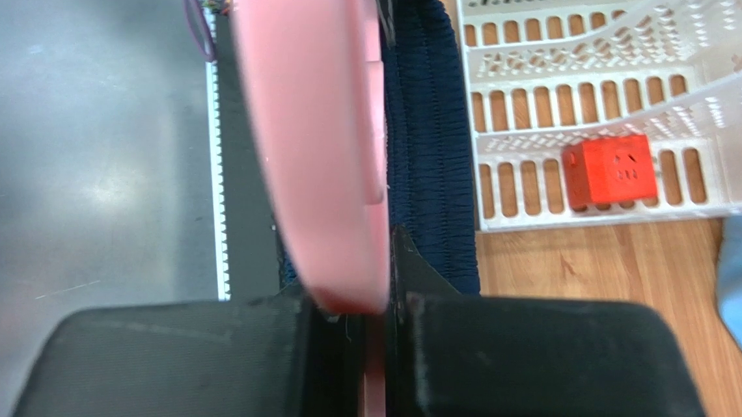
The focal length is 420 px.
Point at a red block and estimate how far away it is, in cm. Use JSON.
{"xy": [607, 164], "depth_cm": 37.7}
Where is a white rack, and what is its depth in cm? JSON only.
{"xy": [578, 79], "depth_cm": 45.3}
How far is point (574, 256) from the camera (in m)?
0.429
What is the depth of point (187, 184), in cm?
46.9
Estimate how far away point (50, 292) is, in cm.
46.3
